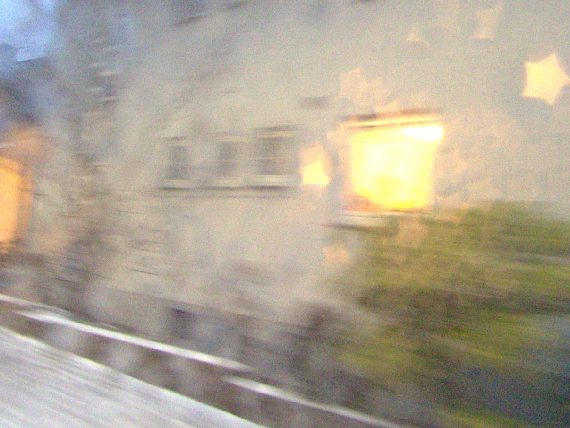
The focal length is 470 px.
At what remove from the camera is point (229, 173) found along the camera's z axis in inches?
266

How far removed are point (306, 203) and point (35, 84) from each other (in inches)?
154

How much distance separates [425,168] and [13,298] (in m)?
5.40

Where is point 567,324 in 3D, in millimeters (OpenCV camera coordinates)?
(2452, 925, 4028)

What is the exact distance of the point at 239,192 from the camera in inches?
265

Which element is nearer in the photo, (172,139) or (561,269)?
(561,269)

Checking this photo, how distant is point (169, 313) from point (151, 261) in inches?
37.3

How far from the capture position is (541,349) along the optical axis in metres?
2.72

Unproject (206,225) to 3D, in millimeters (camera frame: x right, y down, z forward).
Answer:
(-1200, 168, 7085)

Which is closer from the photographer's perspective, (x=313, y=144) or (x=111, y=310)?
(x=313, y=144)

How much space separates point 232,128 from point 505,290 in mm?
4838

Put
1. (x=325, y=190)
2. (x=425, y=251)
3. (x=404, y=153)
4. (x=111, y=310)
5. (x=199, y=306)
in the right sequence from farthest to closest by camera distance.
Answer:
(x=111, y=310) → (x=199, y=306) → (x=325, y=190) → (x=404, y=153) → (x=425, y=251)

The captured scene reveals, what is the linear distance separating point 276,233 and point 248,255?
55 centimetres

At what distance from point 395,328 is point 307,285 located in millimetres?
2520

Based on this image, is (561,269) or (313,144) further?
(313,144)

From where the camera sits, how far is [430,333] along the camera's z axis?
12.4ft

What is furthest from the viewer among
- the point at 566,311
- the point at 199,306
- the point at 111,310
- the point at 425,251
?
the point at 111,310

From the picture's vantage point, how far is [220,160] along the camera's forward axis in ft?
23.7

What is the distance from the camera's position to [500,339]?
2823mm

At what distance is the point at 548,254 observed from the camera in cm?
314

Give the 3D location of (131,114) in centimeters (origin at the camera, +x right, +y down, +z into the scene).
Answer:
(-278, -173, 857)

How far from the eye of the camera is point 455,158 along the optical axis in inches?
201

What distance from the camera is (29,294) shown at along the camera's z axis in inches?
253
